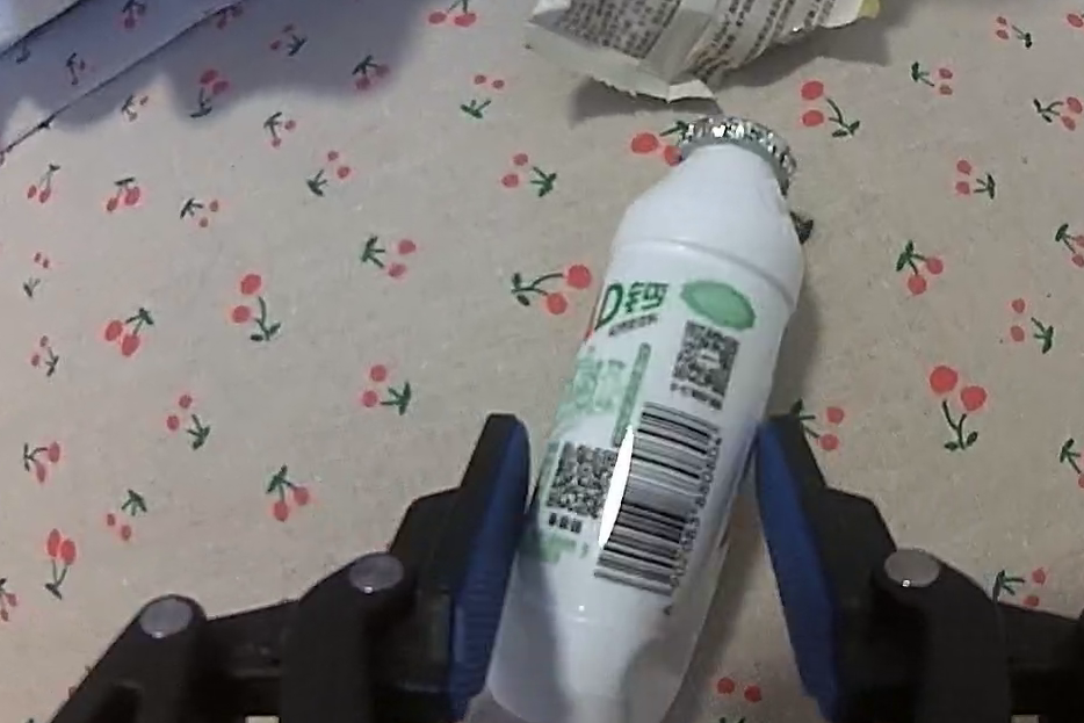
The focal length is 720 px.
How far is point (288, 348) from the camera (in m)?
0.144
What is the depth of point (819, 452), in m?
0.132
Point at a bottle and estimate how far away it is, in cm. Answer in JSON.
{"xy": [614, 573], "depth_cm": 9.0}
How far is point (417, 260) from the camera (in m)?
0.152
